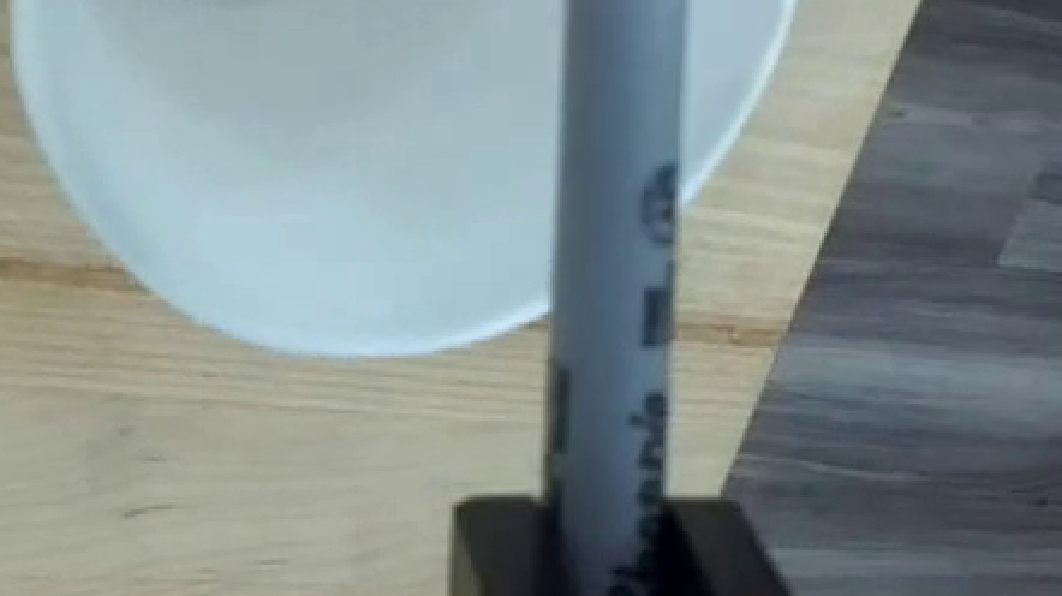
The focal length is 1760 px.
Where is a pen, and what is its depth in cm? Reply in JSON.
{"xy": [621, 123], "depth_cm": 15.4}
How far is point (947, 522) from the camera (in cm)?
166.8
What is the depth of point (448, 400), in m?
0.354
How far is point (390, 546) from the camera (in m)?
0.370
